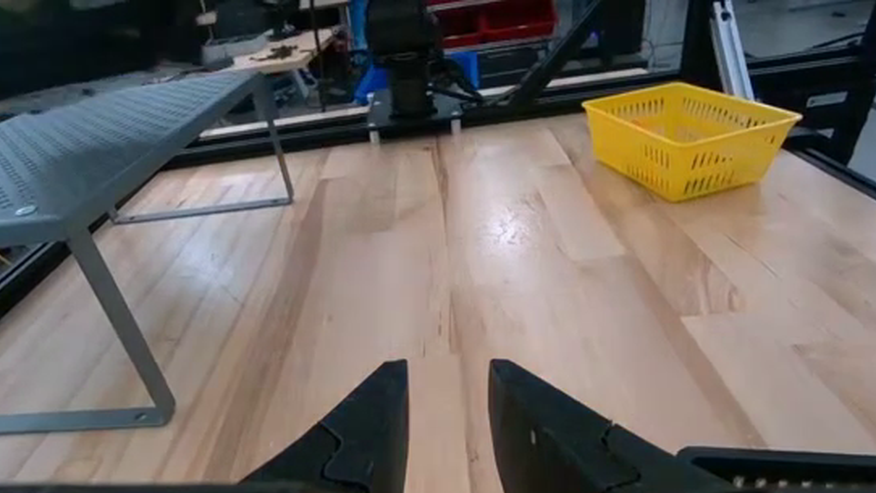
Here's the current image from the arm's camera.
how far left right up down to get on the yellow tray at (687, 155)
21.5cm right and 1.9cm up
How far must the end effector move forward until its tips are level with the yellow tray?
approximately 33.2cm
